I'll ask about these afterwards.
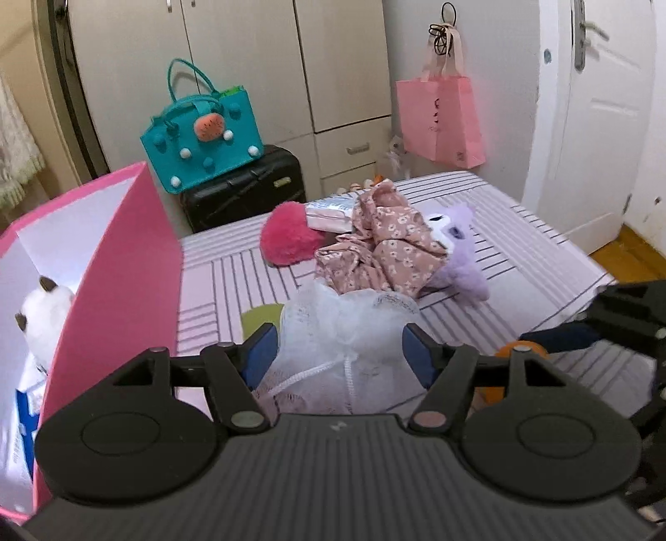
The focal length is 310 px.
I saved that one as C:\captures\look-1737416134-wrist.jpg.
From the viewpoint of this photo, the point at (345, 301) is 149 millimetres away.
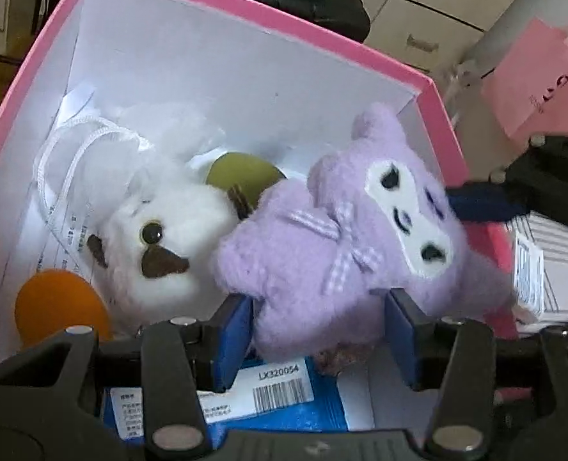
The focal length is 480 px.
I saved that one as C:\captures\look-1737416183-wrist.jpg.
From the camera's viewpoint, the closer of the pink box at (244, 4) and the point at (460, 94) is the pink box at (244, 4).
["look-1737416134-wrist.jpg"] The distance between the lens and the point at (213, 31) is 688 millimetres.
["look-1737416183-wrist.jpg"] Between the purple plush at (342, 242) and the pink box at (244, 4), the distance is 136 millimetres.
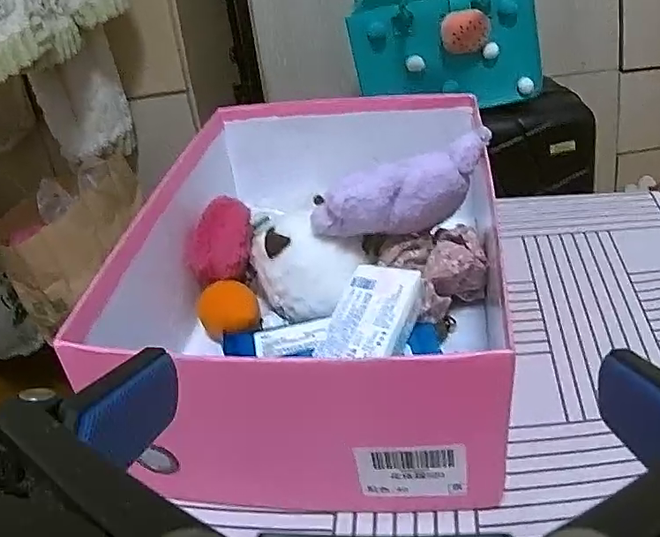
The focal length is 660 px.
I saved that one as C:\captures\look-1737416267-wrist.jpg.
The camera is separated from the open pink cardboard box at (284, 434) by 286 millimetres.
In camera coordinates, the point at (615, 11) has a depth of 1109 millimetres.
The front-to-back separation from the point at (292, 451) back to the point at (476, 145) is 102 millimetres.
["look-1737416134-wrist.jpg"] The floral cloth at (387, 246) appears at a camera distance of 194 millimetres.
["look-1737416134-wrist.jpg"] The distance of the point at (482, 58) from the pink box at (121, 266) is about 891 millimetres.
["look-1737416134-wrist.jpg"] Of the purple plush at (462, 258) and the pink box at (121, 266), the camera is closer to the pink box.
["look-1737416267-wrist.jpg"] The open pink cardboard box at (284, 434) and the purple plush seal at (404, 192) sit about 174 millimetres from each other.
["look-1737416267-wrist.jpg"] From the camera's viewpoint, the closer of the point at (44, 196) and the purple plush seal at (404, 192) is the purple plush seal at (404, 192).
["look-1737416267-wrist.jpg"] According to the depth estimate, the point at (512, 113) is 1022 millimetres from the camera.
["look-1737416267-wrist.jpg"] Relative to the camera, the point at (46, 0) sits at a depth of 955 millimetres.
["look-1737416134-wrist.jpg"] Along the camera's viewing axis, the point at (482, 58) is 639 millimetres out.
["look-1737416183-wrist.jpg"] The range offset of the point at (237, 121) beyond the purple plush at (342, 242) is 124 millimetres.
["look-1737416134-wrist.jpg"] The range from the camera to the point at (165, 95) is 730 millimetres.
